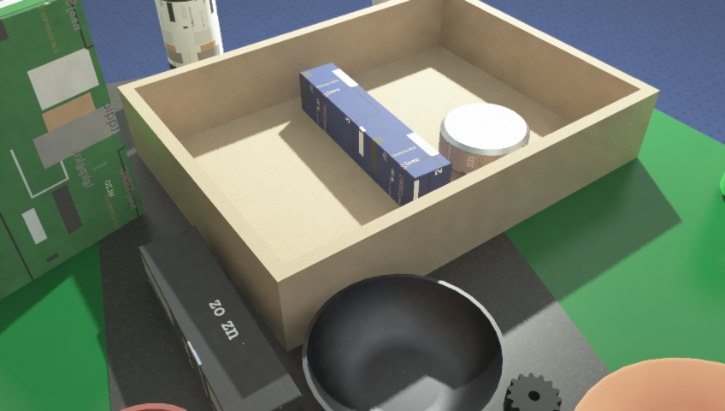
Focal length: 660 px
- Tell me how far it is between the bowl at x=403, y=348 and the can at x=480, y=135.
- about 23.3 cm
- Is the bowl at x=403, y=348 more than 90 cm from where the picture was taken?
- no
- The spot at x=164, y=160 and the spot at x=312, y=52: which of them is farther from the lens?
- the spot at x=312, y=52
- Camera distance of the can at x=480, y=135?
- about 61.2 cm
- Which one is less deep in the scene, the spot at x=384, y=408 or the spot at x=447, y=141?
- the spot at x=384, y=408
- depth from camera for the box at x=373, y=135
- about 59.5 cm
